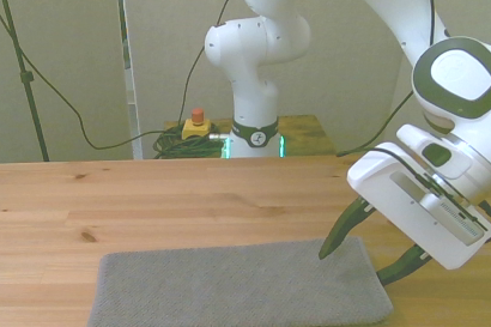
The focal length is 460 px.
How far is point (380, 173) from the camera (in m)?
0.563
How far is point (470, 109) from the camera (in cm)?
53.5
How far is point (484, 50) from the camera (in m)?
0.535
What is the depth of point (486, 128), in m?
0.532
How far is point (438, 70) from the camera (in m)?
0.554
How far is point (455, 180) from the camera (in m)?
0.540
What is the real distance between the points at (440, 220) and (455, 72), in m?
0.181
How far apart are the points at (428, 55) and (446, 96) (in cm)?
5.9
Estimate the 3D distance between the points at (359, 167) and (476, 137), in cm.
13.0
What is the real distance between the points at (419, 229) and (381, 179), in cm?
8.9
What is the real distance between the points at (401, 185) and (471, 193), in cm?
7.4
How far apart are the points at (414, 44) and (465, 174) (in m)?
0.249
